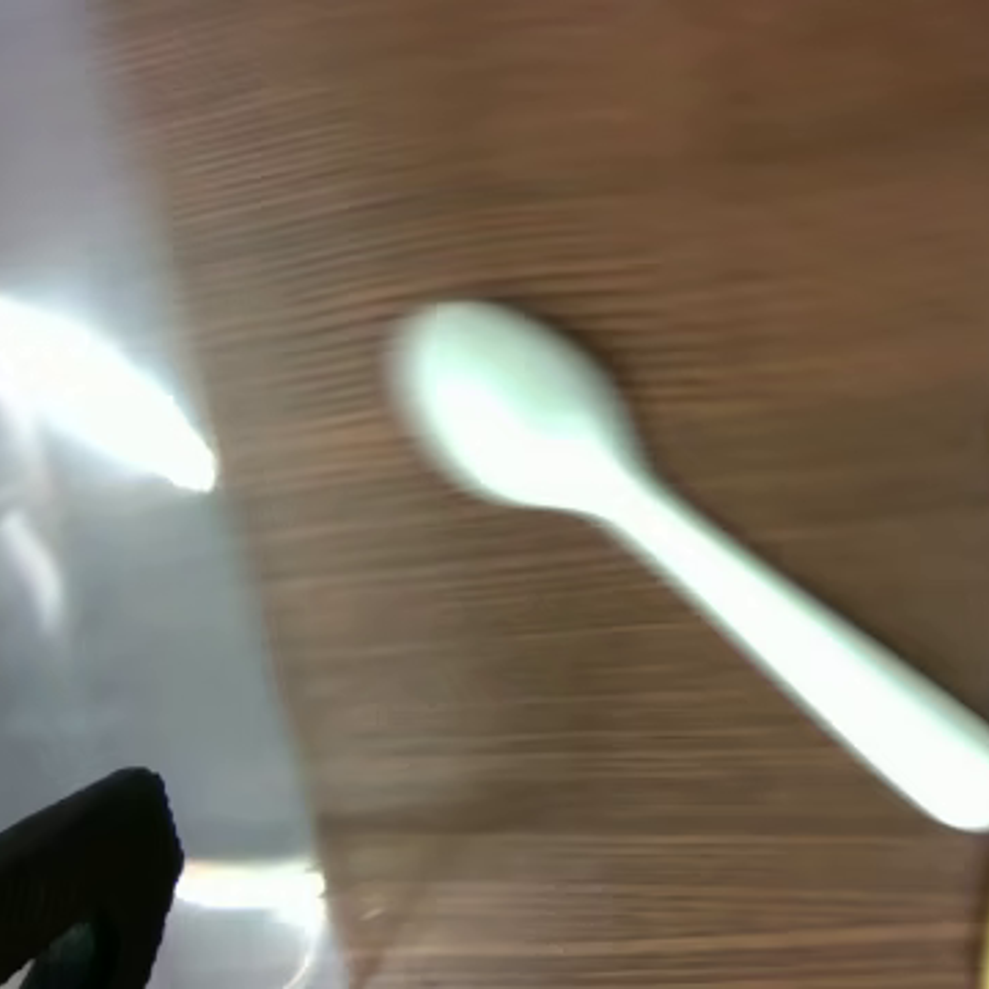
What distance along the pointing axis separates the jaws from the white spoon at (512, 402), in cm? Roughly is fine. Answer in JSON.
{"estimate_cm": 11}

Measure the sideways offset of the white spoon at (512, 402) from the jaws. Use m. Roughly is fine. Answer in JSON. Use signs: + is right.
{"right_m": -0.02}

